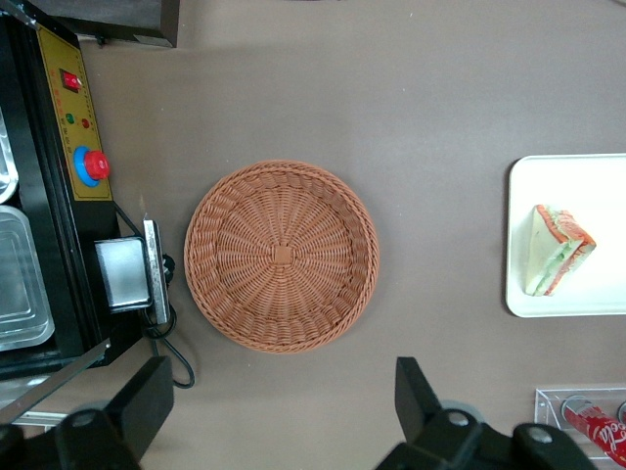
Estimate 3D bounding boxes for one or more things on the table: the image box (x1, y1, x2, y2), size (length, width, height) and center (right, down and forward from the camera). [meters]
- round wicker basket: [185, 161, 379, 353]; [0.283, 0.279, 0.059]; [-0.047, 0.035, 0.595] m

